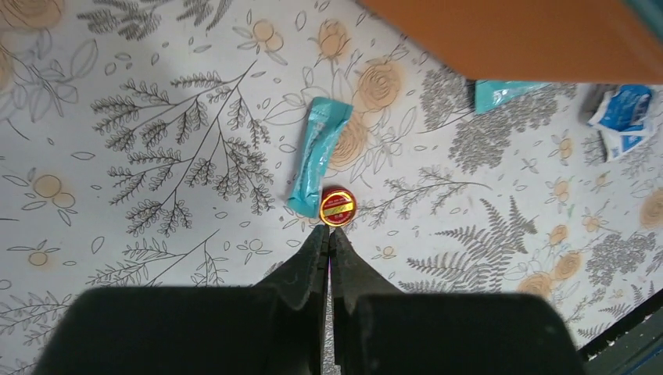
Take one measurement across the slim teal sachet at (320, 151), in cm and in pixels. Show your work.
Actual size: about 7.2 cm
Edge pixels: (304, 216), (333, 100)
Size in the image = sqrt((333 - 304)^2 + (216 - 100)^2) = 120 px
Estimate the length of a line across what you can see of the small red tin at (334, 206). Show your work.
Actual size: about 2.4 cm
Edge pixels: (320, 206), (356, 206)
Size in the image = 356 - 320 = 36 px
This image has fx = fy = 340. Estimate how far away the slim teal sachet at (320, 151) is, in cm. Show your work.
Distance from the camera = focal length * actual size / size in the image = 340 * 7.2 / 120 = 20.4 cm
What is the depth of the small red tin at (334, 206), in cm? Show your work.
Distance from the camera = focal length * actual size / size in the image = 340 * 2.4 / 36 = 22.7 cm
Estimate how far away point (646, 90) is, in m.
0.245
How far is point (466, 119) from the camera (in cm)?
23.0
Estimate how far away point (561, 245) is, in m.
0.295
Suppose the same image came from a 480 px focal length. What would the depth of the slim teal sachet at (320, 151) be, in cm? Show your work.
Distance from the camera = focal length * actual size / size in the image = 480 * 7.2 / 120 = 28.8 cm
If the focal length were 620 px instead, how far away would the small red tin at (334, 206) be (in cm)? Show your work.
Distance from the camera = focal length * actual size / size in the image = 620 * 2.4 / 36 = 41.3 cm
